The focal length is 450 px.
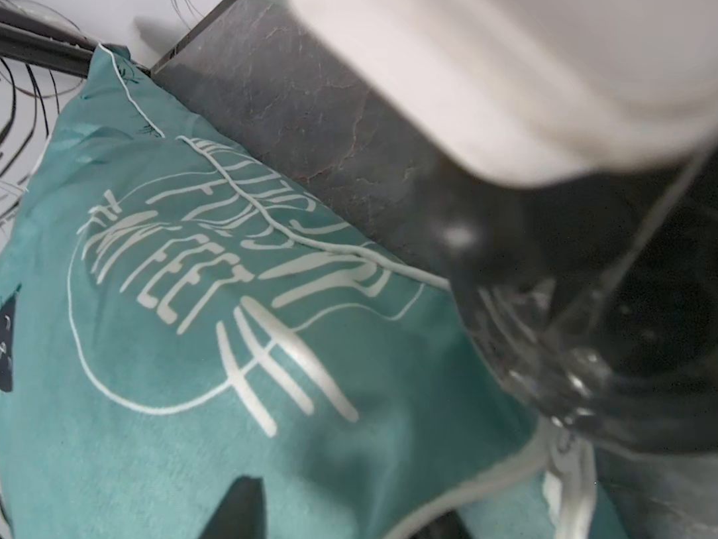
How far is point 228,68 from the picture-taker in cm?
41.7

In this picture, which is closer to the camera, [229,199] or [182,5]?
[229,199]

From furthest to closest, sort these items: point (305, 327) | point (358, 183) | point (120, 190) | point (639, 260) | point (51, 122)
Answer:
1. point (51, 122)
2. point (358, 183)
3. point (120, 190)
4. point (305, 327)
5. point (639, 260)

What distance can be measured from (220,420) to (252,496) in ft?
0.09

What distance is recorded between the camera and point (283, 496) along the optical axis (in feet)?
0.32

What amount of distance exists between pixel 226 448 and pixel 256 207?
0.11m

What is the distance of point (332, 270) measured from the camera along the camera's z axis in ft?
0.43

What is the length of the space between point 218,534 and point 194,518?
0.145ft

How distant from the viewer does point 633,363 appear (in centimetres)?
6.7

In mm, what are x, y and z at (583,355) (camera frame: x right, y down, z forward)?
(34, 12, 71)

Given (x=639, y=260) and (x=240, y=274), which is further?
(x=240, y=274)

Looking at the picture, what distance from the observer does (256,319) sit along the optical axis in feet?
0.38

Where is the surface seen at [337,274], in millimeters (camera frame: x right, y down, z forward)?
(-7, 1, 131)

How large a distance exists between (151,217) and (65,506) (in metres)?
0.10

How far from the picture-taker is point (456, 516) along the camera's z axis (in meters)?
0.08

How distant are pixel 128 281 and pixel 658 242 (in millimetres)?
153

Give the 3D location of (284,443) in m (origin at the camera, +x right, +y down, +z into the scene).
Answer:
(-0.017, 0.036, 0.100)

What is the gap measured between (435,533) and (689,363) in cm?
4.6

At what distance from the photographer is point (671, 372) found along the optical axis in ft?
0.21

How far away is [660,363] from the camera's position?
6.5cm

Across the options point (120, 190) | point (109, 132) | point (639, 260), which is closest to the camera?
point (639, 260)

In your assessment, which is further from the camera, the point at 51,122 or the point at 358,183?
the point at 51,122

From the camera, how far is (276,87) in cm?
35.5
